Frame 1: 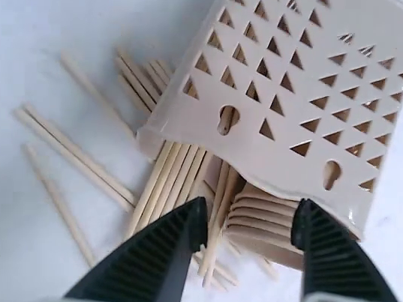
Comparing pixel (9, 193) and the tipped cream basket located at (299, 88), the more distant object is pixel (9, 193).
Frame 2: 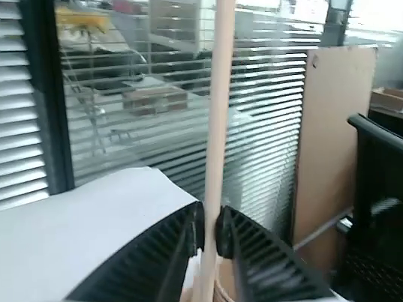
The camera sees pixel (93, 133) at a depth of 71cm.
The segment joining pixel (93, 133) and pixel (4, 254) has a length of 28cm.
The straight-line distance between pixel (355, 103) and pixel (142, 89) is 86cm.
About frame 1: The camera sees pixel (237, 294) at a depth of 25cm.
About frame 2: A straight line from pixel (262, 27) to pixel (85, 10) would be 48cm long.
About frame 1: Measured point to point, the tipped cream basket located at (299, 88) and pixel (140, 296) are 15cm apart.
